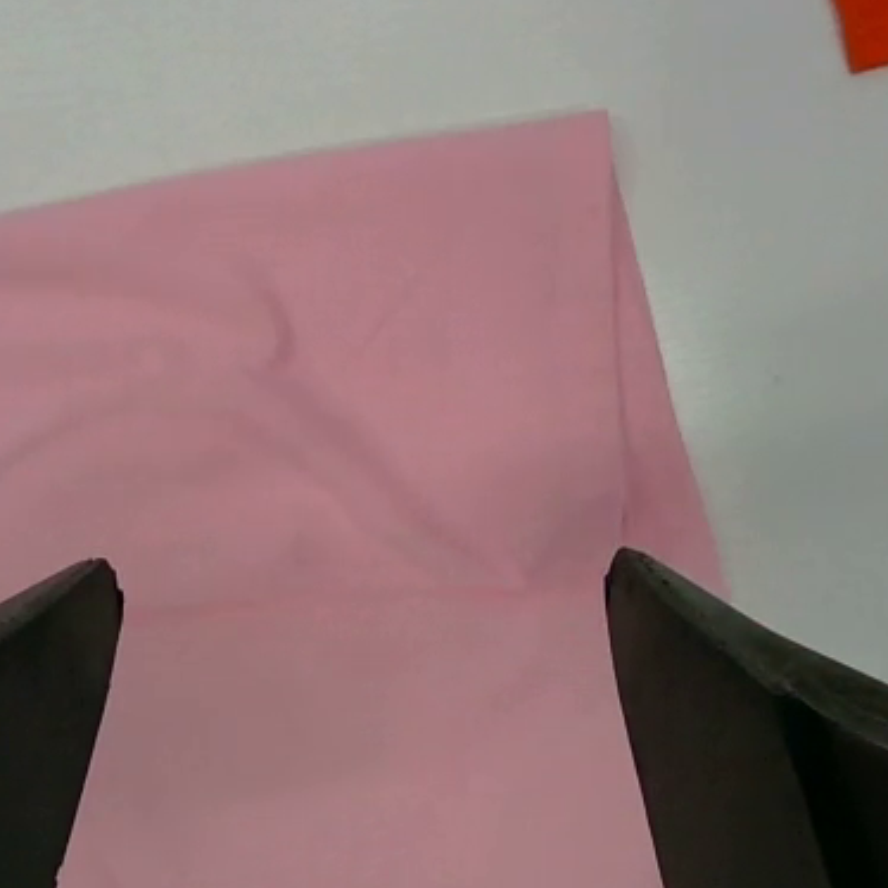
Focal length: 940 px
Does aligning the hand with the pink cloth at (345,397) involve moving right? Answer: No.
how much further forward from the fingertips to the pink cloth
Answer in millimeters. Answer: 138 mm or so.
